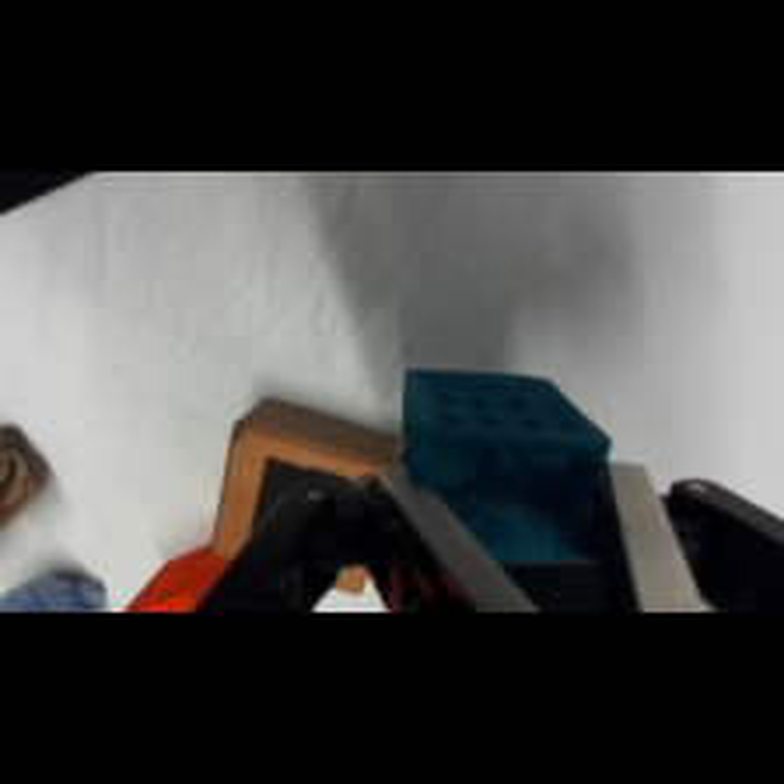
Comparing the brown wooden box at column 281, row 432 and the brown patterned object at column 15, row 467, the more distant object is the brown patterned object.
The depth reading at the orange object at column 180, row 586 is 244 mm.
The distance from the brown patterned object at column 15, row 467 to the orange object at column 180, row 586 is 123 mm.
